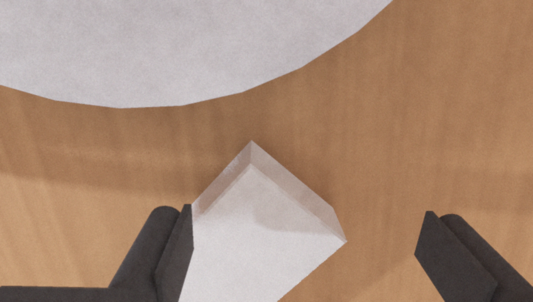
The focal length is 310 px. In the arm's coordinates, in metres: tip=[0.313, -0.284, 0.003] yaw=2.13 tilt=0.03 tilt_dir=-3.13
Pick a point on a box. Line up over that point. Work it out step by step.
Box: at (257, 233)
Going straight down, the gripper lands at: (301, 205)
Error right in the image ≈ -0.013 m
Error up in the image ≈ -0.010 m
Image right, in the arm's axes = (cos(yaw), sin(yaw)) = (cos(2.13), sin(2.13)) = (-0.531, 0.848)
Image up, in the arm's axes = (-sin(yaw), cos(yaw)) = (-0.848, -0.531)
Move = error right · image right + error up · image up = -0.013 · (-0.531, 0.848) + (-0.010) · (-0.848, -0.531) = (0.015, -0.006) m
Target = tip + move = (0.313, -0.284) + (0.015, -0.006) = (0.328, -0.290) m
Distance to move = √(0.015² + (-0.006)²) = 0.016 m
Lined up already (within 0.02 m)? 0.016 < 0.02, so yes
